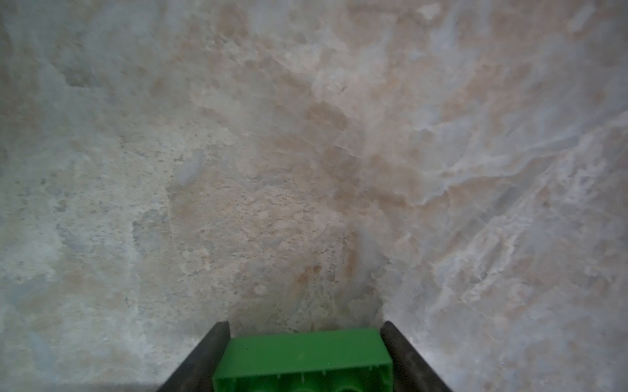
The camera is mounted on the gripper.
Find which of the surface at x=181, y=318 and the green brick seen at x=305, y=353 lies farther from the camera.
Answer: The surface at x=181, y=318
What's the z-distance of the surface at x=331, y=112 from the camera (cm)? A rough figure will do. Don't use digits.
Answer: Eight centimetres
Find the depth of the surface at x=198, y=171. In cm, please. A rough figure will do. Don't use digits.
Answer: Nine centimetres
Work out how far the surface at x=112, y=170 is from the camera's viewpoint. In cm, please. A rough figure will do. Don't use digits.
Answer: Nine centimetres
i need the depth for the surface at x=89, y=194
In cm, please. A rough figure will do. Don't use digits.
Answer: Nine centimetres
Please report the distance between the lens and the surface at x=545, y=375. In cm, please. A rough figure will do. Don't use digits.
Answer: Nine centimetres
